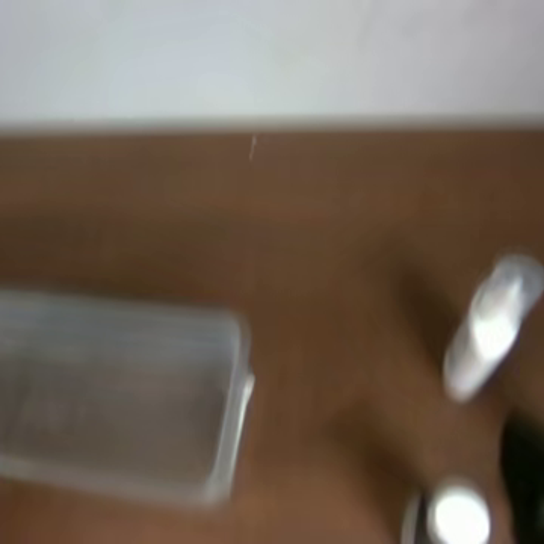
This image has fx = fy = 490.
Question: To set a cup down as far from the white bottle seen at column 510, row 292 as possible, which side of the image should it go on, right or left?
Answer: left

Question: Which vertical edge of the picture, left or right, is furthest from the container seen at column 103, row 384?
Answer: right

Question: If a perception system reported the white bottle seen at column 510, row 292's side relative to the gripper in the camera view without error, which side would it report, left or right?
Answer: right

